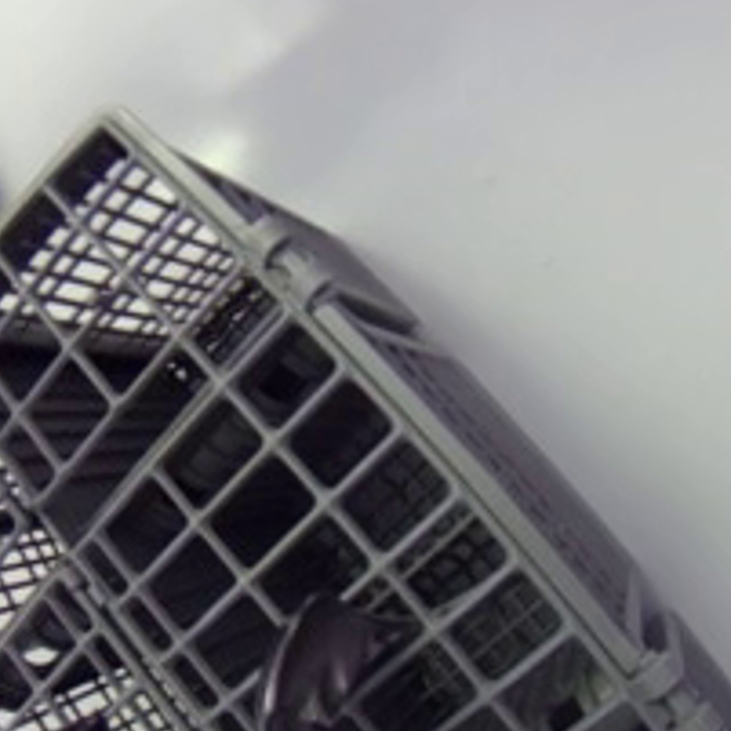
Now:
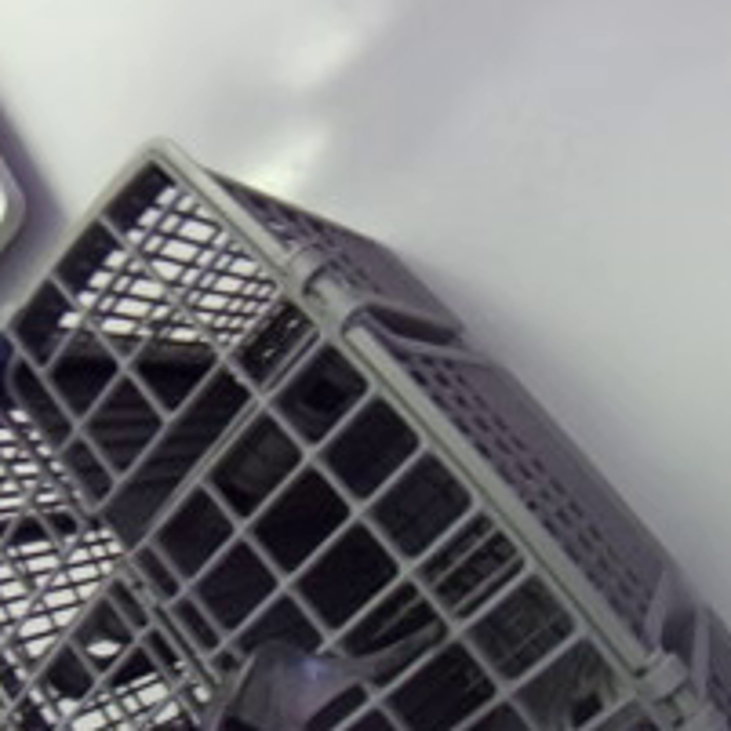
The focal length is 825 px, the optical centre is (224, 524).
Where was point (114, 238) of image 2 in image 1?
[60, 212]
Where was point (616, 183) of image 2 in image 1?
[580, 176]
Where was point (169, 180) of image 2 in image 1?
[120, 149]
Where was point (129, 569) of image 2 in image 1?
[72, 567]
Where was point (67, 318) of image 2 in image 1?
[5, 300]
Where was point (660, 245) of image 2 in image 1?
[624, 240]
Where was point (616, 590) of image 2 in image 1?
[595, 589]
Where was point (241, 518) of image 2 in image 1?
[196, 510]
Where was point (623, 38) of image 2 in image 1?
[591, 30]
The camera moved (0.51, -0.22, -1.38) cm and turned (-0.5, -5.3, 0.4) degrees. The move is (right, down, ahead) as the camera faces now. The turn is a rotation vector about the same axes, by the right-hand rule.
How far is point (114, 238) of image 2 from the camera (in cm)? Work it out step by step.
In image 1: (60, 212)
Lens distortion: too large to triangulate
Estimated depth ~ 18.0 cm
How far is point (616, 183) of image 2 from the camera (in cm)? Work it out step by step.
In image 1: (580, 176)
Lens distortion: too large to triangulate
Estimated depth ~ 22.0 cm
